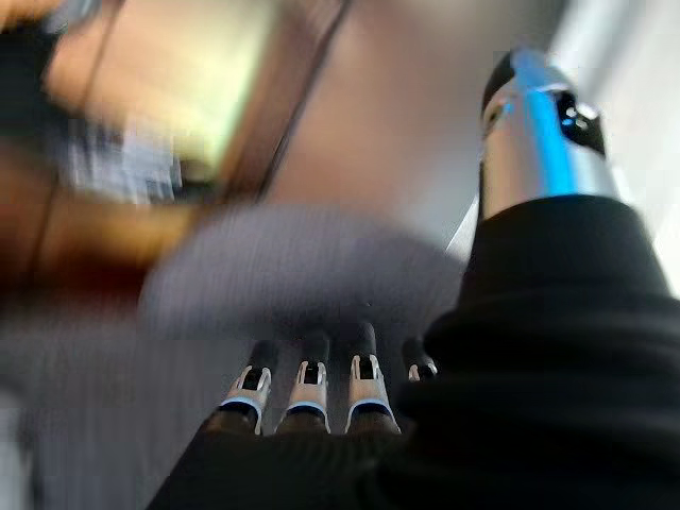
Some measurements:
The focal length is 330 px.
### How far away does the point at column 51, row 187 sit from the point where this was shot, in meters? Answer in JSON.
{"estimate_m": 0.876}

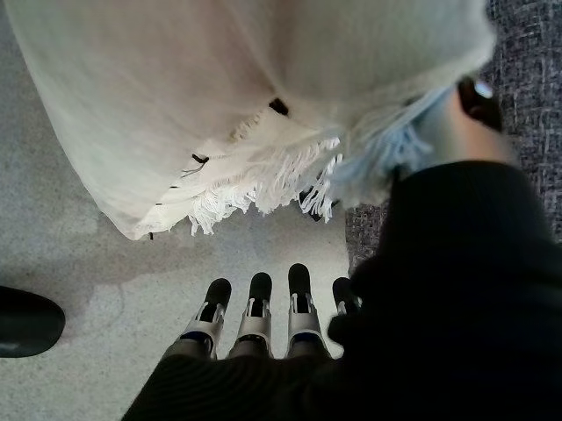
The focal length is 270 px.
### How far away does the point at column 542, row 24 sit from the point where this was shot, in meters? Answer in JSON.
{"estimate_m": 0.128}

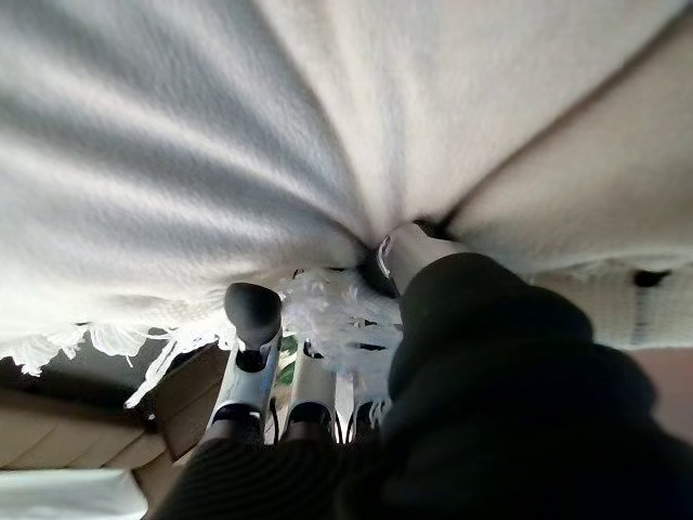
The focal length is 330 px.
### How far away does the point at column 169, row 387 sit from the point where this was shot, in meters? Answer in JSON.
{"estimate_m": 1.585}

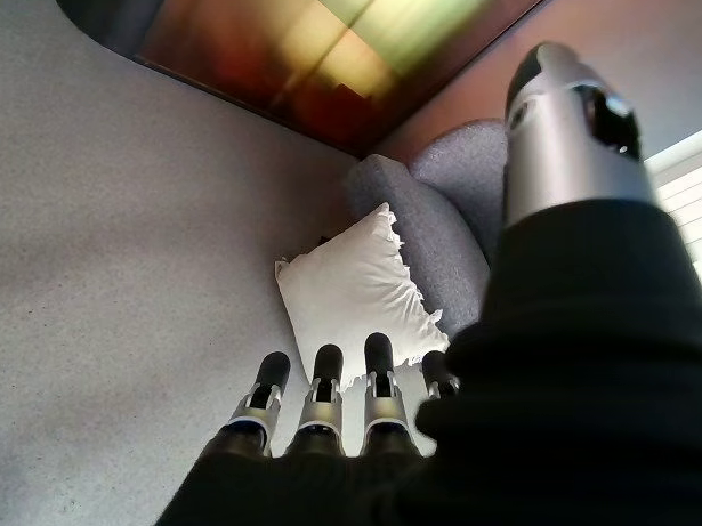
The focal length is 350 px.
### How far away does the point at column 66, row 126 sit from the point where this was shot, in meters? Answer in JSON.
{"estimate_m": 0.845}

